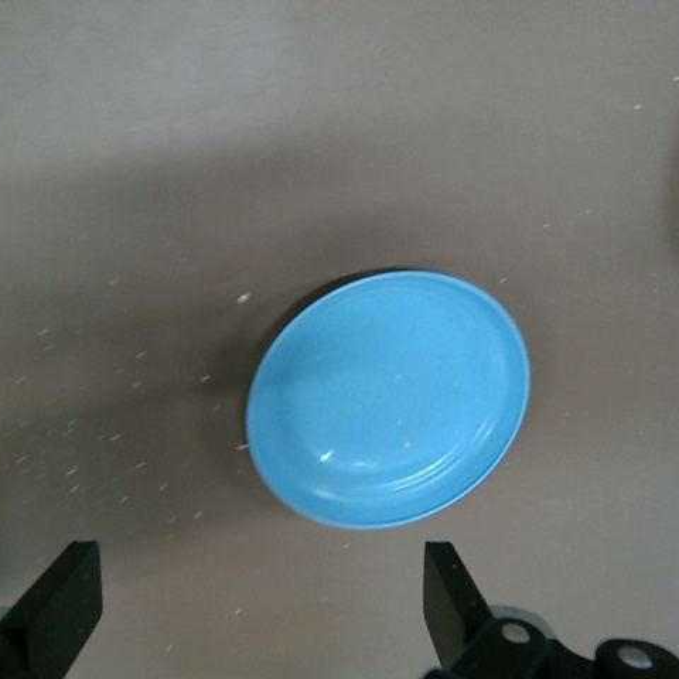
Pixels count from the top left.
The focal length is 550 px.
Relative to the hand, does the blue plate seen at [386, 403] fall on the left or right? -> Should be right.
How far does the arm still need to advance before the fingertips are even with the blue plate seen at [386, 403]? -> About 9.2 inches, forward only.
